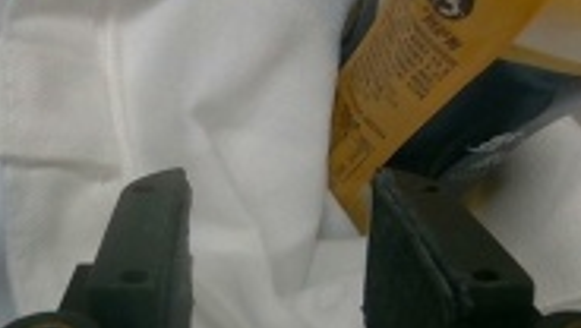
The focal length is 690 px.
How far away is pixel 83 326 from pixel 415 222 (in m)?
0.04

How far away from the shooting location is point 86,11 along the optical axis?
5.87 inches

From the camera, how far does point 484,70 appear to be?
0.429 ft

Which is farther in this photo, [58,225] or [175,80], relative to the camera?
[175,80]

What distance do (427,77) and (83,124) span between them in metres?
0.07

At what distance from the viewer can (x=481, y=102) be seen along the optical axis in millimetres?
141

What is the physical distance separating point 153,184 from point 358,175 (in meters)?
0.09

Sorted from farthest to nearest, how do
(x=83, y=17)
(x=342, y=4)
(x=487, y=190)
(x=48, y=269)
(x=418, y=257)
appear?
(x=487, y=190) > (x=342, y=4) > (x=83, y=17) > (x=48, y=269) > (x=418, y=257)

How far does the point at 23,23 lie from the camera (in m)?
0.14

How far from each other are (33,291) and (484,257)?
0.07 meters

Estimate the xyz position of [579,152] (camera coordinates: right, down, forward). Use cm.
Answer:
(7.7, -0.3, 19.5)

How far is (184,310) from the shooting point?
8.7 cm

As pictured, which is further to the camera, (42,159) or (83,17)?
(83,17)

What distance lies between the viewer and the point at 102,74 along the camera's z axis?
0.15 m

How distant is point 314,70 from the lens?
0.17 metres

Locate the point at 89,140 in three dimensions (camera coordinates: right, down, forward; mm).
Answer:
(-42, -5, 138)

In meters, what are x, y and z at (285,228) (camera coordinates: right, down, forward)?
(-0.001, 0.014, 0.152)

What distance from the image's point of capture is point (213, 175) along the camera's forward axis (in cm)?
14.7

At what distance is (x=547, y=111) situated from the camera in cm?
14.2

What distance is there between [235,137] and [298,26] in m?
0.03

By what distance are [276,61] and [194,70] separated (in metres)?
0.02

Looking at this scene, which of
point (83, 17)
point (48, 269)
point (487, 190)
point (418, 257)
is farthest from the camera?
point (487, 190)

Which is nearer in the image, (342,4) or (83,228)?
(83,228)
